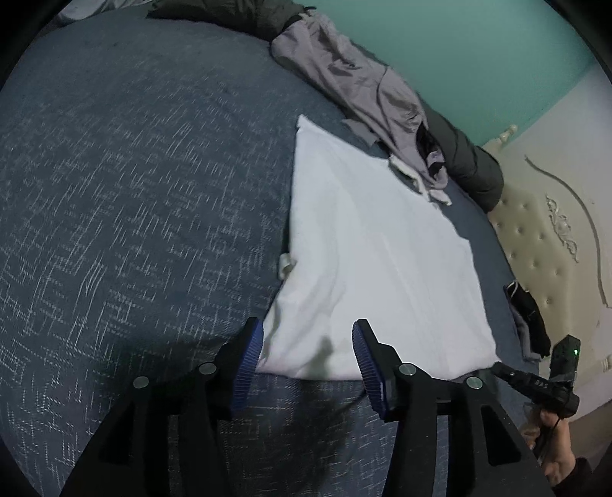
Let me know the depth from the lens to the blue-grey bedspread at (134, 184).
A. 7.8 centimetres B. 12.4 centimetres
B

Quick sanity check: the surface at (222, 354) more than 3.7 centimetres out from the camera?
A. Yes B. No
A

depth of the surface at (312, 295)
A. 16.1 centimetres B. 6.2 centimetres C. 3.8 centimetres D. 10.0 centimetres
A

